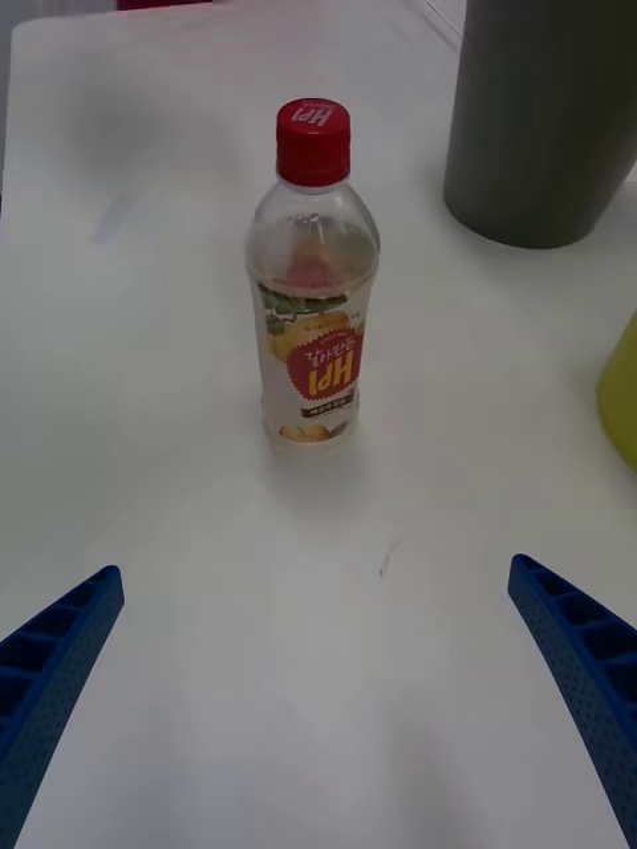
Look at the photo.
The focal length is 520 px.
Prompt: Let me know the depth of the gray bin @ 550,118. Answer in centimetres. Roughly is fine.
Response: 39 centimetres

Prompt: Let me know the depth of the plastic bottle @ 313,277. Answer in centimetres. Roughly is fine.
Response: 24 centimetres

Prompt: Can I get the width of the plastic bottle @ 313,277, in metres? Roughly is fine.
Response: 0.06 metres

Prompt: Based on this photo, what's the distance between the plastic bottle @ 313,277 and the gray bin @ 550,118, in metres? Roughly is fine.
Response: 0.29 metres

